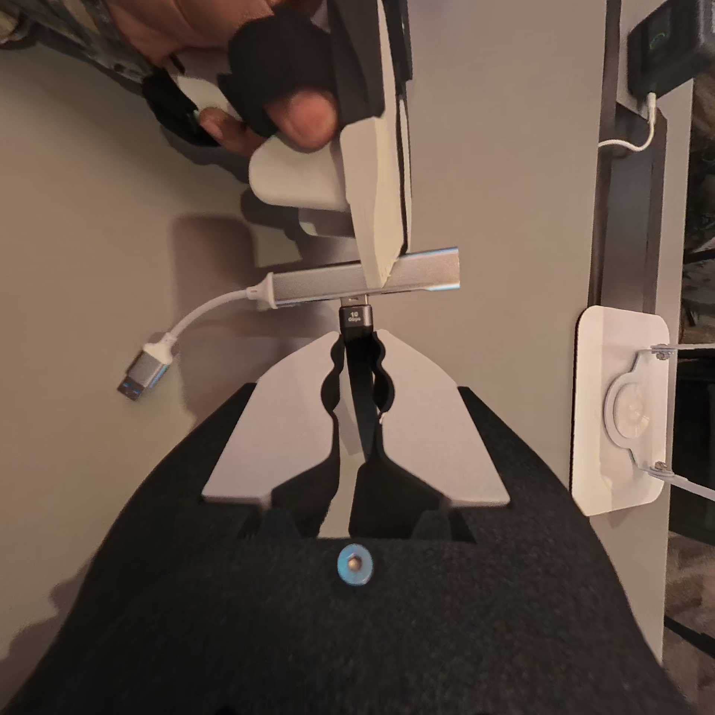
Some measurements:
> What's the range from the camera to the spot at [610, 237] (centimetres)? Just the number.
33.8
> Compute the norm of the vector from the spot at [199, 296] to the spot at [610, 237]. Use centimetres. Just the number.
42.5
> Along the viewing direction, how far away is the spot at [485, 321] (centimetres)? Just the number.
27.7
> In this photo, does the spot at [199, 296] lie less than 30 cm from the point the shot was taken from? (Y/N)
Y.
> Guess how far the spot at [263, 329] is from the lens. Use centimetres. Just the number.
20.7
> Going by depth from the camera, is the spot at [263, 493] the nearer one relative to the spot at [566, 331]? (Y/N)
Y.
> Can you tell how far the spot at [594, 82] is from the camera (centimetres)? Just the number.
32.5
